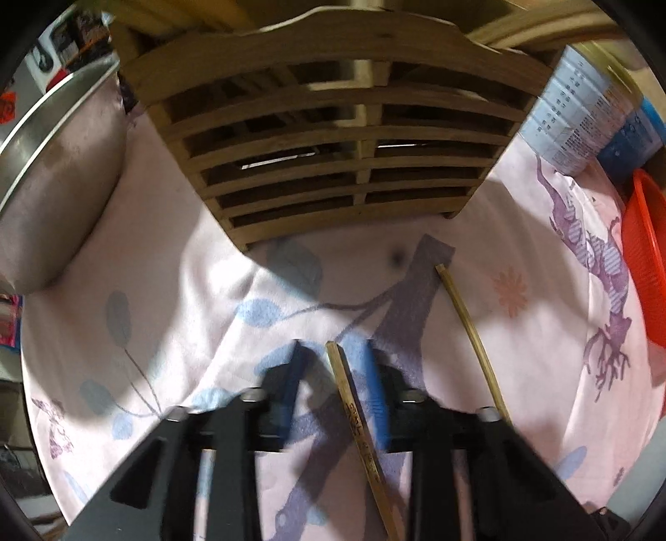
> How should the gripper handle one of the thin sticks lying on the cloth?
Grip it gently to avoid snapping it.
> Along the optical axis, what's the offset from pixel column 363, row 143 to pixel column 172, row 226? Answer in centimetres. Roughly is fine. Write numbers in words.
Six centimetres.
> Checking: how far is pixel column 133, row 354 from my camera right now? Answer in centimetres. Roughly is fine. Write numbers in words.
Twelve centimetres.
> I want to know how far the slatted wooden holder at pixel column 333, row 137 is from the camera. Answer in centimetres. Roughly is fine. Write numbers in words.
Eight centimetres.
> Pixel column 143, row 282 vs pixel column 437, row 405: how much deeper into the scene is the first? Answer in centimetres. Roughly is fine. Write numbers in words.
Six centimetres.
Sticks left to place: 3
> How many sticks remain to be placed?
3 sticks
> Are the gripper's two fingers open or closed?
Open, with a gap between them.
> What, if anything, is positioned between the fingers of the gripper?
A thin wooden stick lies between the gripper's open fingers.
